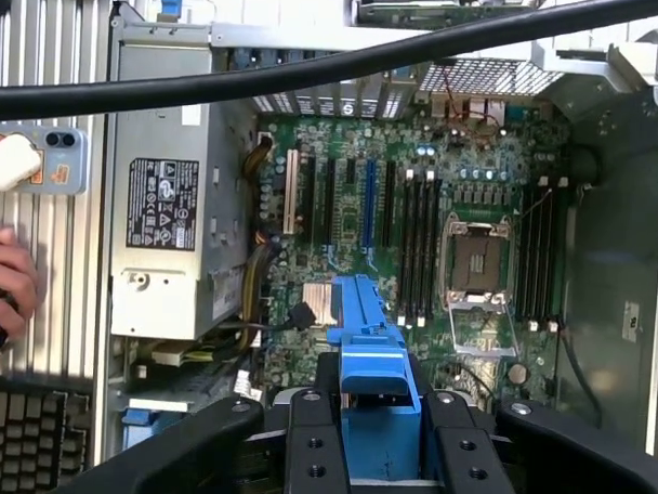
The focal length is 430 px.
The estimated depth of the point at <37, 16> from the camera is 18.7 in.
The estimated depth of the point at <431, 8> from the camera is 15.1 in.
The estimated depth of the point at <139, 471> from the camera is 3.0 in.
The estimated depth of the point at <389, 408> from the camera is 4.3 in.
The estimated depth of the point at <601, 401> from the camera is 14.4 in.
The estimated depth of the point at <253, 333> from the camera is 15.1 in.
